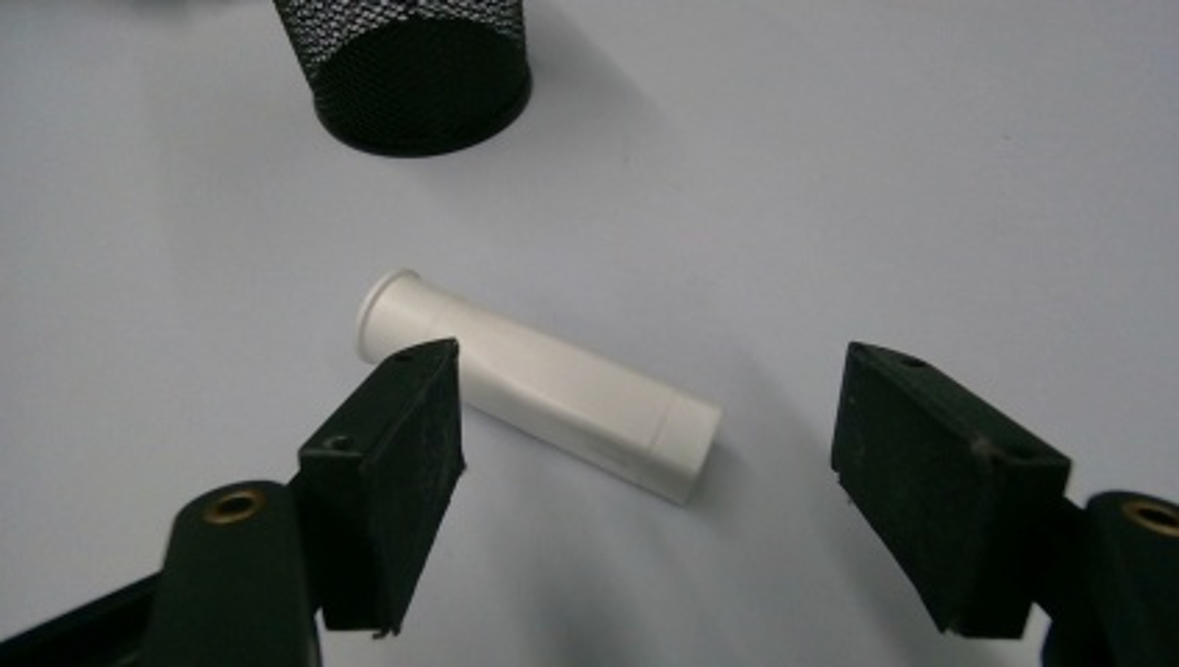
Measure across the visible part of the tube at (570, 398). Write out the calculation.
Physical span ~ 9.0 cm
Opposite edges: (363, 306), (703, 457)
Apparent span = sqrt((703 - 363)**2 + (457 - 306)**2) = 372 px
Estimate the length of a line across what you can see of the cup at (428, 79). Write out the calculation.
Physical span ~ 7.7 cm
Opposite edges: (307, 79), (529, 79)
Apparent span = 529 - 307 = 222 px
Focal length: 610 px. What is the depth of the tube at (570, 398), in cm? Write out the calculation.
Distance from the camera = focal length * physical span / apparent span = 610 * 9.0 / 372 = 14.8 cm
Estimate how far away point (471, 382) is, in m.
0.144
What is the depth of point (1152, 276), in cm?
18.6
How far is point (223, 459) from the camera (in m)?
0.149
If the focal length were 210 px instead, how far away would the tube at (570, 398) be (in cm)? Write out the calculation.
Distance from the camera = focal length * physical span / apparent span = 210 * 9.0 / 372 = 5.1 cm
